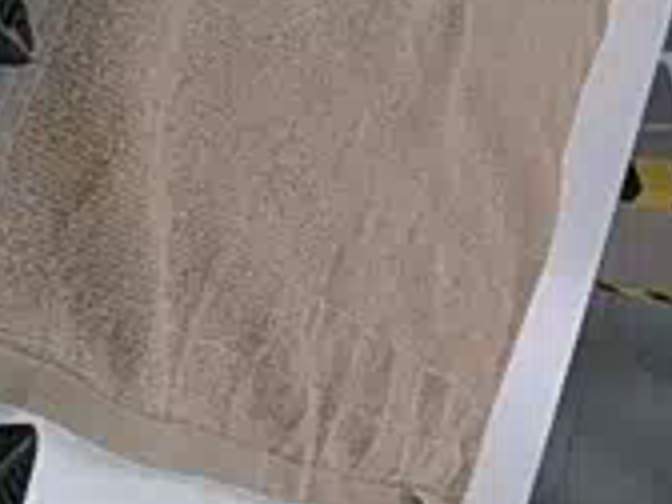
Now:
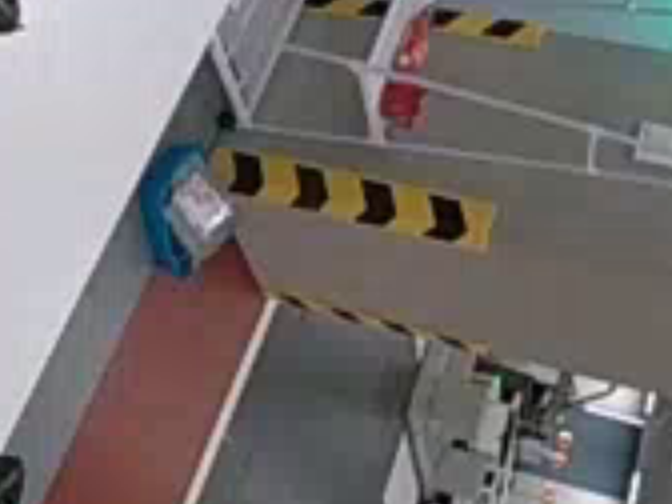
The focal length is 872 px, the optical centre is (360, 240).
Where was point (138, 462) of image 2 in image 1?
hidden
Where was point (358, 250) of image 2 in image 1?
out of view
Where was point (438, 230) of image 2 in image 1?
out of view
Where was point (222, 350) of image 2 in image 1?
hidden
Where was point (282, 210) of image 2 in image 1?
hidden
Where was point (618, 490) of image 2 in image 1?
out of view
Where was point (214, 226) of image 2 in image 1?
hidden
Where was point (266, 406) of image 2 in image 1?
[582, 389]
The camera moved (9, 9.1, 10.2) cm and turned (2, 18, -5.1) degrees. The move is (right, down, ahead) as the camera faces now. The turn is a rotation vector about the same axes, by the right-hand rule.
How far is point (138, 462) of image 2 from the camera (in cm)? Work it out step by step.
In image 1: hidden, so can't triangulate
Depth by eye ~ 244.2 cm
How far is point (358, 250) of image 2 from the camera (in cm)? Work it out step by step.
In image 1: out of view, so can't triangulate
Depth by eye ~ 249.8 cm
